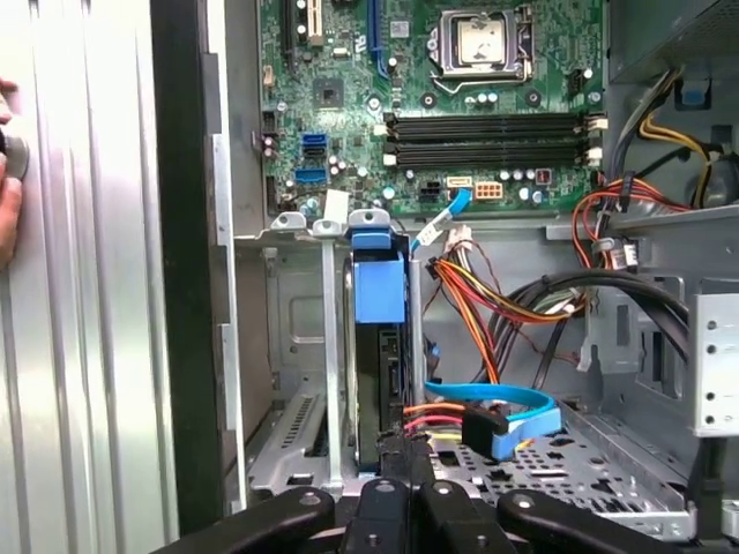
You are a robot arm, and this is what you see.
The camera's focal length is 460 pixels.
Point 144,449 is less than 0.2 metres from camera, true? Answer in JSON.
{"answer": false}
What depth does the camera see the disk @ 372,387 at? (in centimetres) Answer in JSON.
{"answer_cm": 20.6}
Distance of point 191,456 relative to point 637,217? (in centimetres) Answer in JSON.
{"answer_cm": 29.3}
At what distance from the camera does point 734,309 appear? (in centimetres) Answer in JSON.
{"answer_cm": 19.1}
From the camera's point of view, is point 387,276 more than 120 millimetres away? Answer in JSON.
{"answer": true}
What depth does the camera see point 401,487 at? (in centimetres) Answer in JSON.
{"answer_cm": 11.5}
